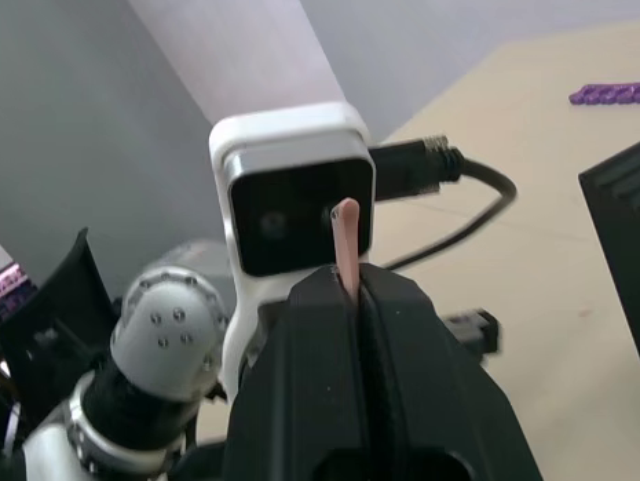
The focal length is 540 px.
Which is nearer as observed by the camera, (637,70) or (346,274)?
(346,274)

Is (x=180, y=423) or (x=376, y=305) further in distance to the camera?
(x=180, y=423)

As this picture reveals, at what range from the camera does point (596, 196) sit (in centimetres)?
18.3

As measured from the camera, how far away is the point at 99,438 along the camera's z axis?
0.879 feet

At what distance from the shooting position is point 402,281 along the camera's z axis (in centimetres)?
8.7

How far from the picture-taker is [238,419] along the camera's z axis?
0.065 m

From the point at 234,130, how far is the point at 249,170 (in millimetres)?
15

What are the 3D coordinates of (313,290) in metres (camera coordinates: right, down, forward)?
(-0.001, 0.008, 0.082)

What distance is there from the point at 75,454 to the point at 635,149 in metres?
0.291

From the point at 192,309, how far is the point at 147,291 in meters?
0.023

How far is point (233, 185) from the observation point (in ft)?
0.459

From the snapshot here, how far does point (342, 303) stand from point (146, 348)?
0.191 metres

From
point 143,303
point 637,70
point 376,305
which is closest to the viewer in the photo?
point 376,305

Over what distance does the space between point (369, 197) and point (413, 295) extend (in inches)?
2.91

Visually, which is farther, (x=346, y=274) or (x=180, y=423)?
(x=180, y=423)

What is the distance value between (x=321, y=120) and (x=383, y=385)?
0.096m

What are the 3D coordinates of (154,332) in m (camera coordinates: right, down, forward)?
(-0.074, 0.042, 0.242)

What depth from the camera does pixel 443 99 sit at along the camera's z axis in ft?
2.686

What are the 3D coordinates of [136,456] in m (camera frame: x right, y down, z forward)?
(-0.092, 0.109, 0.270)

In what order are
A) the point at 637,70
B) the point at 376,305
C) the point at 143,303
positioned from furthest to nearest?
the point at 637,70 > the point at 143,303 > the point at 376,305

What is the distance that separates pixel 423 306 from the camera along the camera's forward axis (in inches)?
3.02

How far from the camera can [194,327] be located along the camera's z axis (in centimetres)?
23.9

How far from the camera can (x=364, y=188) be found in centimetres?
14.9
